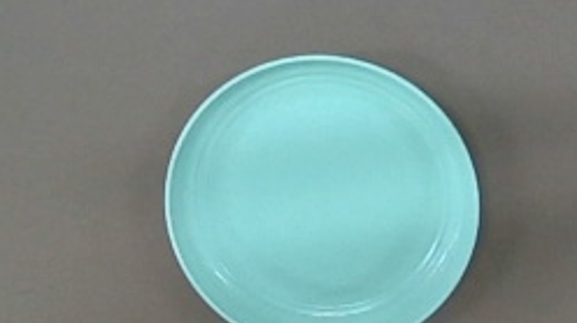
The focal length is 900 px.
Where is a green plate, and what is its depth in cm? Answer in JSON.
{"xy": [319, 196], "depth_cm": 58.4}
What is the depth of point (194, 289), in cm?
58.2
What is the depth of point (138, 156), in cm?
58.7
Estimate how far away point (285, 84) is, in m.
0.563
